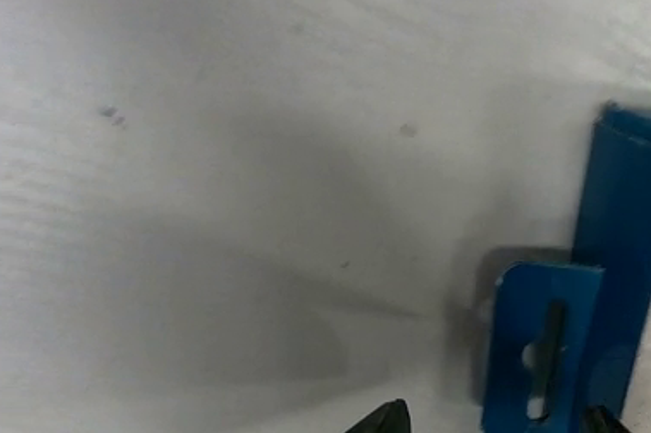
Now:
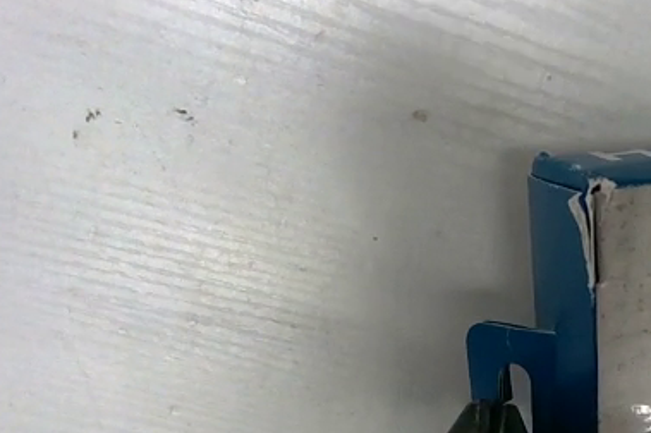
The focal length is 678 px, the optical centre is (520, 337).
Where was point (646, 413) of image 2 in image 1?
moved
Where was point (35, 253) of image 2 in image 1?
out of view
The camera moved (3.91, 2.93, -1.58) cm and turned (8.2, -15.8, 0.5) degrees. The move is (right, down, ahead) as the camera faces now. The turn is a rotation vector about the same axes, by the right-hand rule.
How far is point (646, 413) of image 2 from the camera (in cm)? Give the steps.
In image 1: it moved, so can't triangulate
Estimated depth: about 13.1 cm
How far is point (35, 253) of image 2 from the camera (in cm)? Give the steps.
In image 1: out of view, so can't triangulate
Estimated depth: about 15.4 cm
